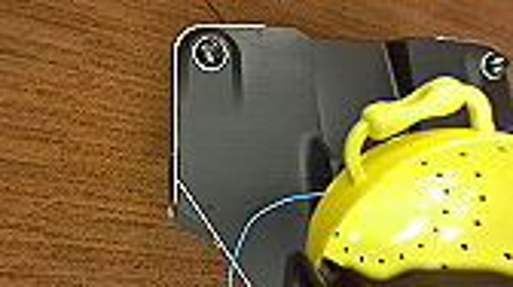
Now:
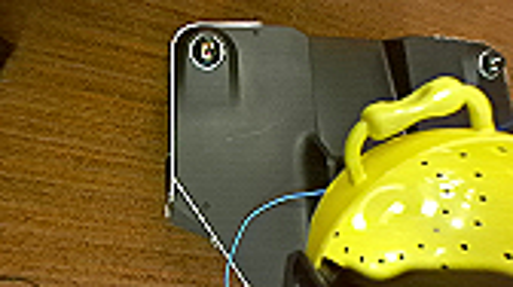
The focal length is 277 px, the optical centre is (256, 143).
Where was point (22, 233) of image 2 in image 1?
out of view
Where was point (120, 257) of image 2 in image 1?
out of view
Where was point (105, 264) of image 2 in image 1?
out of view
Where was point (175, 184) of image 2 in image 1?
moved
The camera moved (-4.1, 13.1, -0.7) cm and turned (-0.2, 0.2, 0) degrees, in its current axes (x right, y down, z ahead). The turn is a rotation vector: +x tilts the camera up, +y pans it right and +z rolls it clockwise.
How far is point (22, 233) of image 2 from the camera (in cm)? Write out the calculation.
Same point in image 1: out of view, so can't triangulate
Estimated depth: about 62.6 cm
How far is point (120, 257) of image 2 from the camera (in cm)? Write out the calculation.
Same point in image 1: out of view, so can't triangulate
Estimated depth: about 66.1 cm
